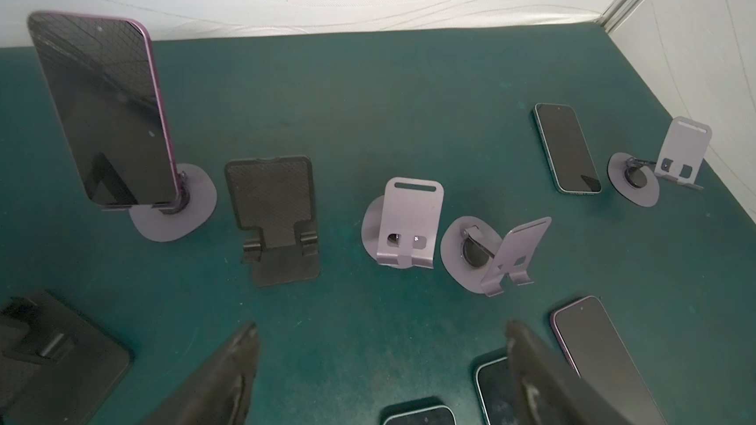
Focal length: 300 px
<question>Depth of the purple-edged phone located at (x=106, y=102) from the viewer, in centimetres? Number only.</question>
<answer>23.0</answer>
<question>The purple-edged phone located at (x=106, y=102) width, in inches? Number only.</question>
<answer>3.0</answer>
